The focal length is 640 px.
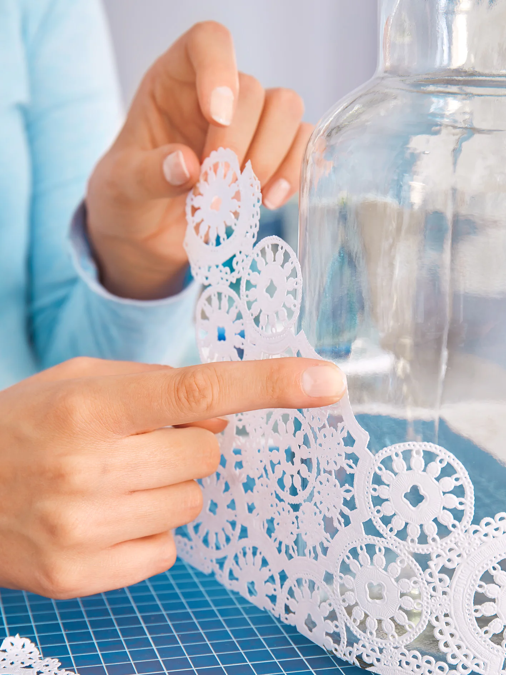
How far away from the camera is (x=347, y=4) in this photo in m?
1.04

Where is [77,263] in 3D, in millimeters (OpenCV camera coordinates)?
(-168, -71, 614)

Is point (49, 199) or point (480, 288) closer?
point (480, 288)

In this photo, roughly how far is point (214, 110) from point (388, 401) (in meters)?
0.21

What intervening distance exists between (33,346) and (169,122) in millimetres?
460

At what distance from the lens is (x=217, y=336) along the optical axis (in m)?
0.37

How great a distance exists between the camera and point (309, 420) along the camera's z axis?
0.30 m

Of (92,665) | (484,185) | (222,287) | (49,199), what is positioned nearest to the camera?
(484,185)

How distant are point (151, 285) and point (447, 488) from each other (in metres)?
0.43

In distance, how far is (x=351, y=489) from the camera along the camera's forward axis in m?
0.28

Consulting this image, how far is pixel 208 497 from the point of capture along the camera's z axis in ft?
1.29

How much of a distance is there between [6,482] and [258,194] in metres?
0.20

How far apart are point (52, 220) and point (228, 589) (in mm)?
563

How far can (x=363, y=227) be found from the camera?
28cm

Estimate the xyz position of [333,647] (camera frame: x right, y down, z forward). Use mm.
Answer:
(38, 148, 306)

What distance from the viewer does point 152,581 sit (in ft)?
1.31

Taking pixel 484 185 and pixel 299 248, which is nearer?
pixel 484 185

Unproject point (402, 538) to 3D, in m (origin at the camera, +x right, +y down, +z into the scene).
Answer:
(0.06, 0.08, 0.27)

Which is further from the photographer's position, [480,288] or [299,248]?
[299,248]

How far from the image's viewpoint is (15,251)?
77 cm

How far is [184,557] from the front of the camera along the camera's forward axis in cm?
42

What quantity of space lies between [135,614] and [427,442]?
0.65 feet

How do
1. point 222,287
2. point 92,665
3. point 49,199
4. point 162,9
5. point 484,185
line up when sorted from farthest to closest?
point 162,9
point 49,199
point 222,287
point 92,665
point 484,185
